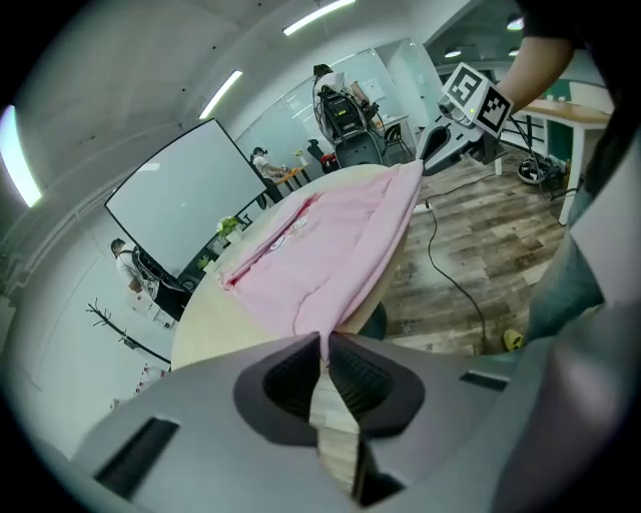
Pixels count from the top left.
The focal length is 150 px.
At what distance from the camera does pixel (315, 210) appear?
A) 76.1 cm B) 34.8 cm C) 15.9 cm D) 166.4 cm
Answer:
B)
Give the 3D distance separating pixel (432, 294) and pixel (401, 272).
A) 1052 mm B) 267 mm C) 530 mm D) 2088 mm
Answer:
B)
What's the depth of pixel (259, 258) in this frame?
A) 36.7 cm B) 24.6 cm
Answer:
A)
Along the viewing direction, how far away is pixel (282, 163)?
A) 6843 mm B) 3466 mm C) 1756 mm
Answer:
B)
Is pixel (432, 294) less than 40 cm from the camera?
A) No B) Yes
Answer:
A)
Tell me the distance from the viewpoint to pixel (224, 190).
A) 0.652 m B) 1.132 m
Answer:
B)
